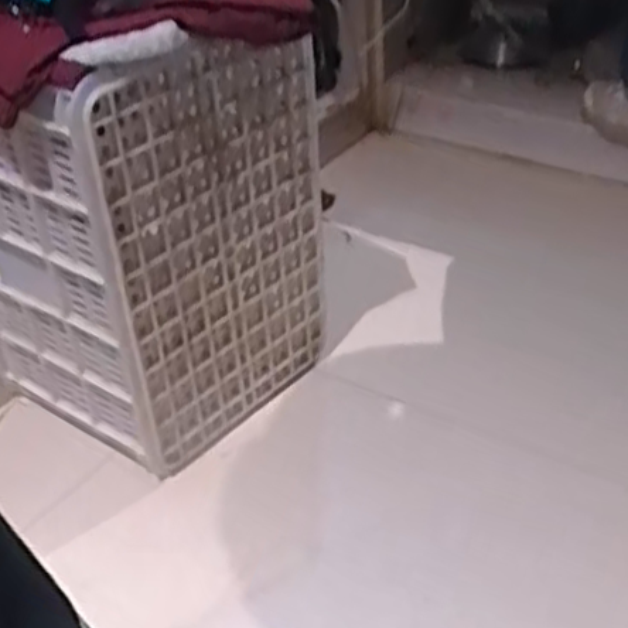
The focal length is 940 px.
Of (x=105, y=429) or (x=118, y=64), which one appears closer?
(x=118, y=64)

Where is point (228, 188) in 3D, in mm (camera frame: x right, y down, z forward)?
(-97, -141, 1086)

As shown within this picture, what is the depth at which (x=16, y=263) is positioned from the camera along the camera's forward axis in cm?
109.5

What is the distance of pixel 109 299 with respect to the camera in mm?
1022

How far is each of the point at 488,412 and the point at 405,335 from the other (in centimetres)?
20.8

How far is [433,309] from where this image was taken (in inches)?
53.63

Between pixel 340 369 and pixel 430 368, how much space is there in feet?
0.47

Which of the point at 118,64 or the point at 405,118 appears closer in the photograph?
the point at 118,64

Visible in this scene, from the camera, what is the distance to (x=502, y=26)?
1.88m

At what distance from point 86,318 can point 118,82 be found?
286 mm

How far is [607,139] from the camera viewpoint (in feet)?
5.26

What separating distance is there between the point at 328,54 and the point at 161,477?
101.4 cm

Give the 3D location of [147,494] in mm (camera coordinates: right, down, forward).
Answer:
(-210, 228, 1180)

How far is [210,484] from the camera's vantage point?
1.16 m

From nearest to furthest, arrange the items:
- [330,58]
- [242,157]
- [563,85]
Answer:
[242,157] → [563,85] → [330,58]

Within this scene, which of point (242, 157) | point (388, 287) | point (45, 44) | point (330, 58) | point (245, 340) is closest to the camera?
point (45, 44)

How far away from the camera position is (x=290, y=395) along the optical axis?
123.4 cm

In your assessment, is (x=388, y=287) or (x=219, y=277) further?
(x=388, y=287)

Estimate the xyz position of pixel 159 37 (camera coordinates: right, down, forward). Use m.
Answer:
(-0.146, -0.260, 0.918)

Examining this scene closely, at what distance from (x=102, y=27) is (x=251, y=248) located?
0.33 m

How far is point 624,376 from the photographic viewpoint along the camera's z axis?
1.57 meters

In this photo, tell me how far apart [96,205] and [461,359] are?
1.877 ft

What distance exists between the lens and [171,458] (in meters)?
1.16
